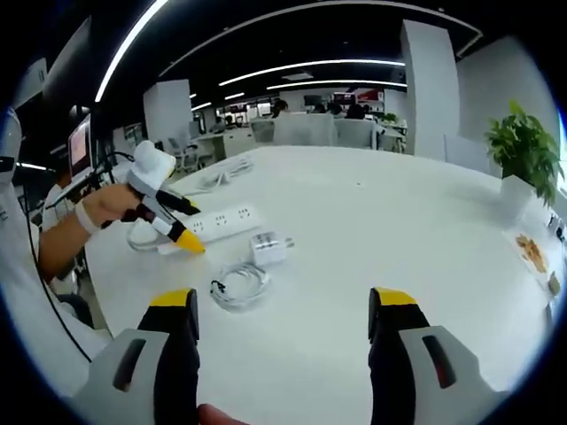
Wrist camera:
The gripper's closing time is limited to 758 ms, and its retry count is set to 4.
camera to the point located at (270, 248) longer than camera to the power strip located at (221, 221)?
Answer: No.
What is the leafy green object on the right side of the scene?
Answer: It is a plant in a white pot.
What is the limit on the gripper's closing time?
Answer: 758 ms
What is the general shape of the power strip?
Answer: A long, narrow bar
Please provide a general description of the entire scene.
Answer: The photo shows a white table in an open office with a dark ceiling and linear lights. On the table are a power strip, a white plug adapter and cables, with a potted plant to the right. A person at the left holds a gripper with yellow tips, and two similar gripper fingers appear at the bottom of the view.
